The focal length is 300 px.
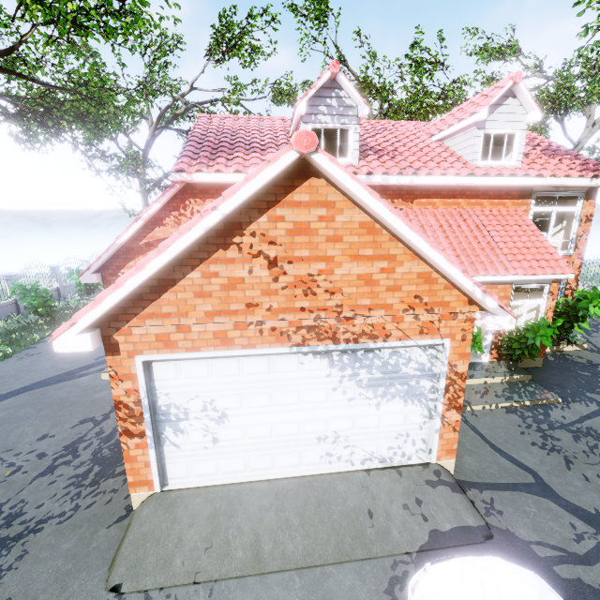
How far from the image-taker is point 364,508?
503 centimetres

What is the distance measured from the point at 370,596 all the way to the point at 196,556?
98.9 inches

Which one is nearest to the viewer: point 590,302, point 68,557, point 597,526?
point 68,557

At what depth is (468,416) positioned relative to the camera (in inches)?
305

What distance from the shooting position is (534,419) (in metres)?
7.61

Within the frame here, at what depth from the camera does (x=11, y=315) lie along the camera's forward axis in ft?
49.7

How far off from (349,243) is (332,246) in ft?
0.87

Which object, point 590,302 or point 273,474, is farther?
point 590,302

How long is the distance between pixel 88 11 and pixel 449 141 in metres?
11.8

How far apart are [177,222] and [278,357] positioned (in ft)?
22.8

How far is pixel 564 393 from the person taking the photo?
878 cm

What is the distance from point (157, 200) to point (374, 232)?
758cm

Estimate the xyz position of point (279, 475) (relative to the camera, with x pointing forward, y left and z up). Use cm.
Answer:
(552, 37, -323)

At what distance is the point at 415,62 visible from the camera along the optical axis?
17.1 meters

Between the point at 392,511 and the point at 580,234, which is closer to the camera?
the point at 392,511

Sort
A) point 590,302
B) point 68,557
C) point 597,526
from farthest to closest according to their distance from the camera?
1. point 590,302
2. point 597,526
3. point 68,557

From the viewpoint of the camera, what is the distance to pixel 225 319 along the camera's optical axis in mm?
4645

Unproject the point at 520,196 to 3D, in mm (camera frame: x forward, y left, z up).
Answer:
(11031, -8118, 3809)

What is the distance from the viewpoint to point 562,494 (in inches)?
216

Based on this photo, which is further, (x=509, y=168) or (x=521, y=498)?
(x=509, y=168)

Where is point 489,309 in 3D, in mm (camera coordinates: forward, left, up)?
(4977, -3149, -163)

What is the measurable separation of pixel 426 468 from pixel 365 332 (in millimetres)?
3046

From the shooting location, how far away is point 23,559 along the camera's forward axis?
14.7 feet
